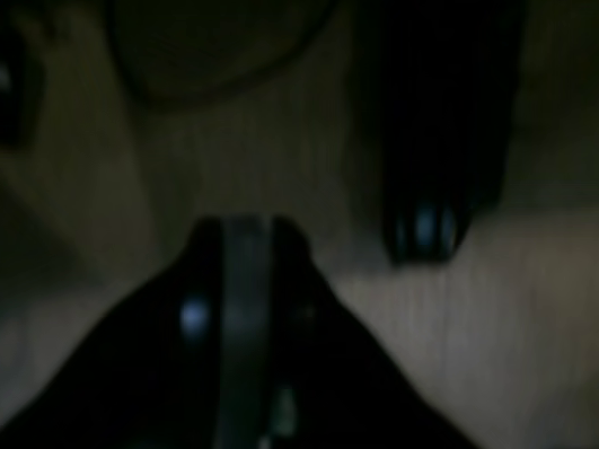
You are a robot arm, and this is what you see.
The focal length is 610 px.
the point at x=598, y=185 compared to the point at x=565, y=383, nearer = point at x=598, y=185
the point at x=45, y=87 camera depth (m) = 0.72
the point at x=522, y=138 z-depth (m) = 0.87
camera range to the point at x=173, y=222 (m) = 0.82
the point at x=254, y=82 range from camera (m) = 0.75
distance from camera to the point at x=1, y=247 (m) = 0.81
